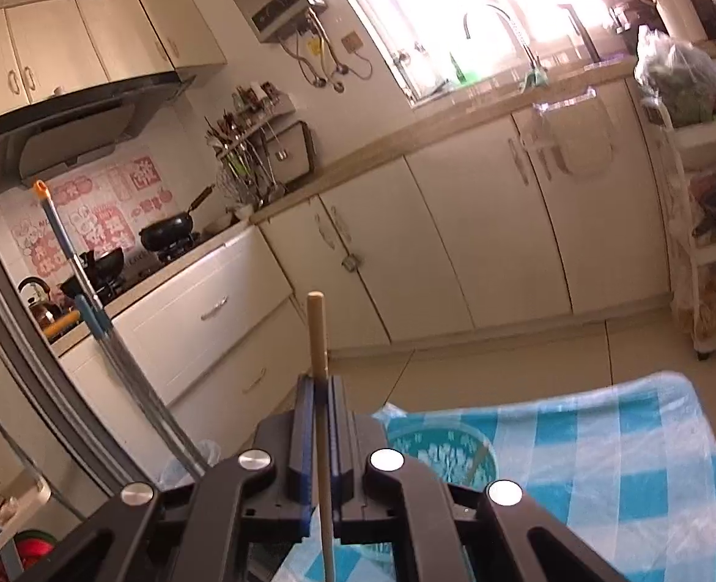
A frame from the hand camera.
pixel (488,13)/pixel (69,387) closer to camera: pixel (69,387)
estimated depth of pixel (409,510): 6.3cm
pixel (586,315) range from camera: 109.4cm
distance camera to pixel (495,218): 109.1cm
depth to pixel (109,71): 116.9cm
measured distance pixel (69,387) to pixel (495,218): 113.3cm
depth to pixel (408,17): 134.2cm
